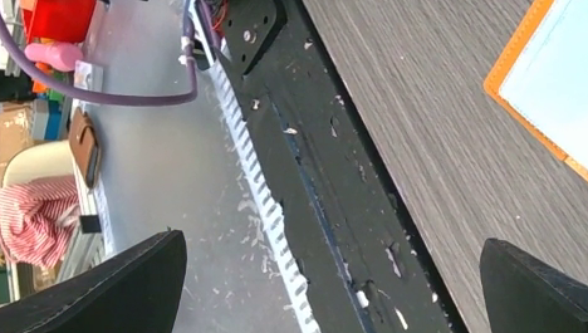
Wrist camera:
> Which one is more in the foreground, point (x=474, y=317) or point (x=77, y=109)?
point (x=474, y=317)
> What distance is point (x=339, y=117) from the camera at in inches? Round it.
14
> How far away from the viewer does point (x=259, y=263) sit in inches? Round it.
17
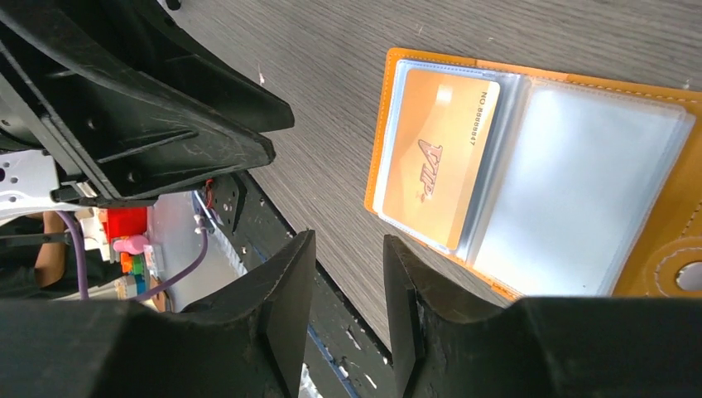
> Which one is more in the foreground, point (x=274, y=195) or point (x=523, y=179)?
point (x=523, y=179)
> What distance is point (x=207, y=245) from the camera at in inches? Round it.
19
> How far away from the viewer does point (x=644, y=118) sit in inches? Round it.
5
